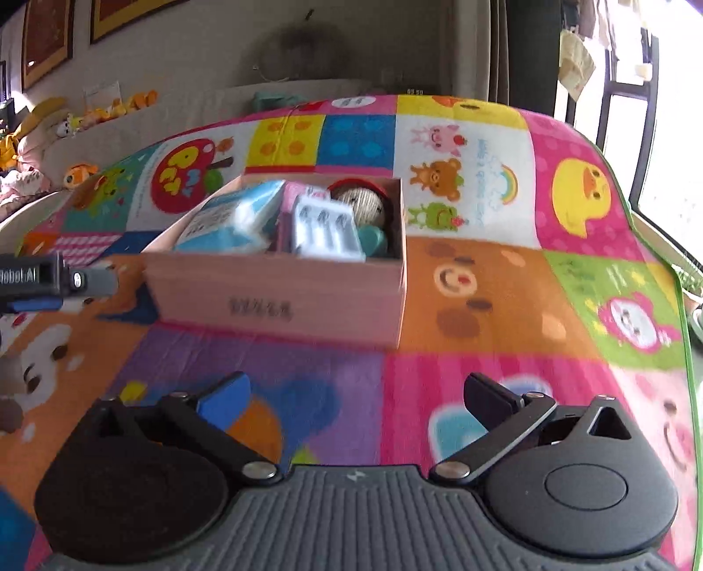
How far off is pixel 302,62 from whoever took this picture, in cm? 93.4 centimetres
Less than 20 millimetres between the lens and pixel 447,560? nope
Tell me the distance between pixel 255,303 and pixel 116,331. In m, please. 0.148 metres
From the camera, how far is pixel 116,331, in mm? 236 millimetres
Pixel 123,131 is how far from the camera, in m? 1.003 metres
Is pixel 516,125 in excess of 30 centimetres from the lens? yep
